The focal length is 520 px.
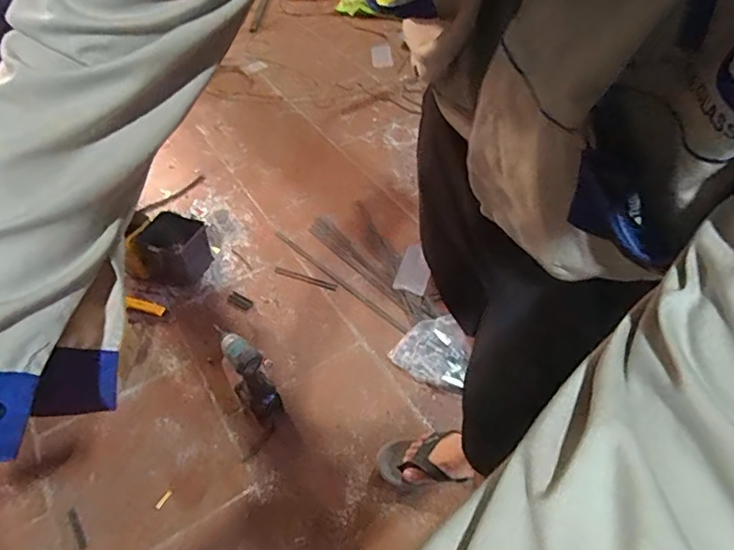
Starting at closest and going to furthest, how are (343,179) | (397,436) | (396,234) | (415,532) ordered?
(415,532)
(397,436)
(396,234)
(343,179)

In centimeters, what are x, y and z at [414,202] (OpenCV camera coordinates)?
(16.8, -25.8, 184.9)

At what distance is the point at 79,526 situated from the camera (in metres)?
1.136

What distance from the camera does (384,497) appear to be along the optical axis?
1.145 meters

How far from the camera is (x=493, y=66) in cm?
29.1

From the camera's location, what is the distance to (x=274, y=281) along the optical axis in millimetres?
1605

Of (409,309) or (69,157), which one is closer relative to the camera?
(69,157)

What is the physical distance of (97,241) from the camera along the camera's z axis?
330 mm

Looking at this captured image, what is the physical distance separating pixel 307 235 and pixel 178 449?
795 millimetres

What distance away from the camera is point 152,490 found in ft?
3.873

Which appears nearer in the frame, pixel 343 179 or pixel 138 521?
pixel 138 521

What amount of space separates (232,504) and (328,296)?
0.623m

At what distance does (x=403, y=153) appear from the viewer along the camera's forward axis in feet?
6.781

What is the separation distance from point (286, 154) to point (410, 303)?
34.72 inches

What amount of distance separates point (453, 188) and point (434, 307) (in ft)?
2.787

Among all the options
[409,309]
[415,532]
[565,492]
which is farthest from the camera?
[409,309]

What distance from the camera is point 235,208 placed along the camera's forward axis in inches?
72.31

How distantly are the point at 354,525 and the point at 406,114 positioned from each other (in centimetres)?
168.9

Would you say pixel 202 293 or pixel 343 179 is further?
pixel 343 179

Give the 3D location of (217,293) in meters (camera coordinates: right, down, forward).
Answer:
(-0.454, 0.055, 1.581)

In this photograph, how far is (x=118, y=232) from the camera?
1.120 ft

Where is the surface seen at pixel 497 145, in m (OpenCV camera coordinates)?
(0.080, -0.079, 0.318)

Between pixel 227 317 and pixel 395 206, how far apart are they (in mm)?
701
